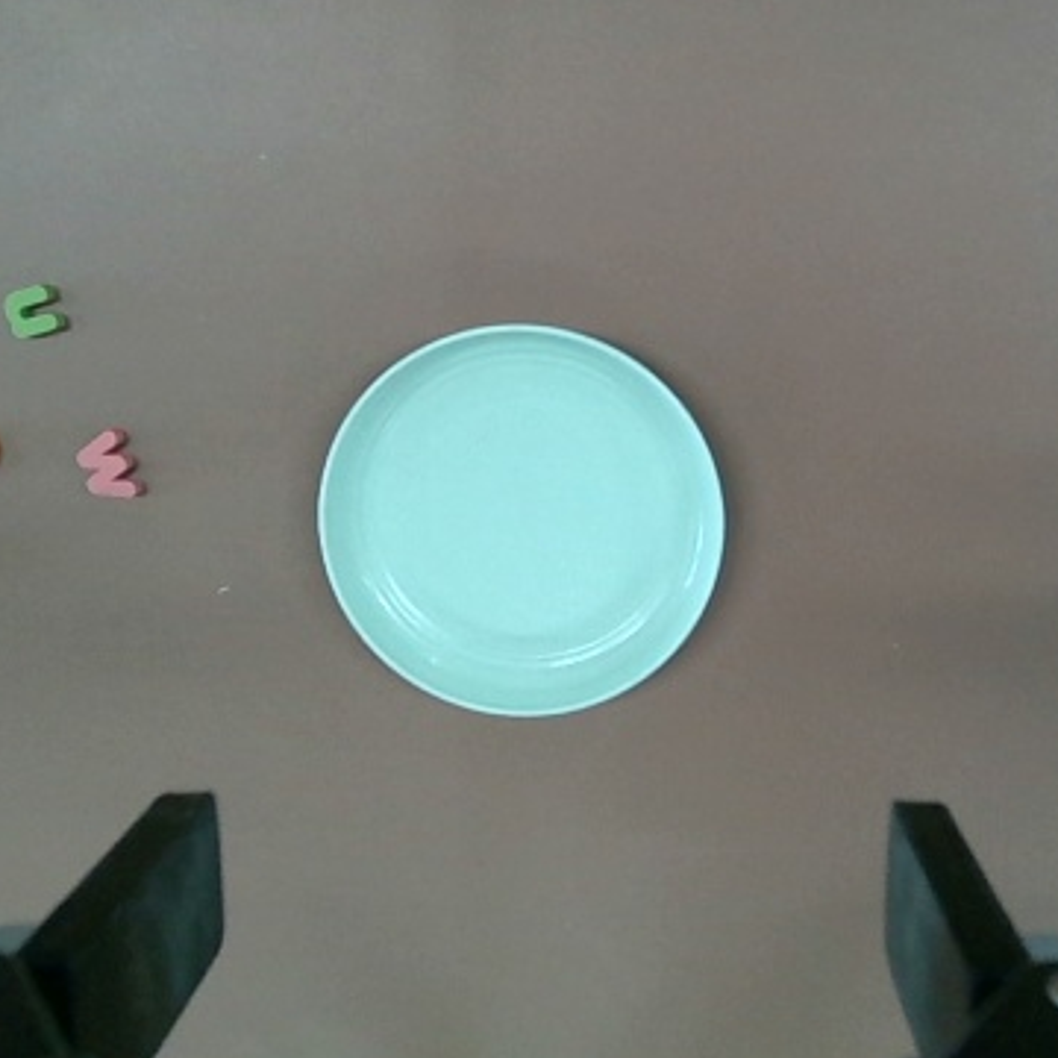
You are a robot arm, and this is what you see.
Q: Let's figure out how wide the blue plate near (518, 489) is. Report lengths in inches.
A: 7.9
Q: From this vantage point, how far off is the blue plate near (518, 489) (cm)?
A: 57.5
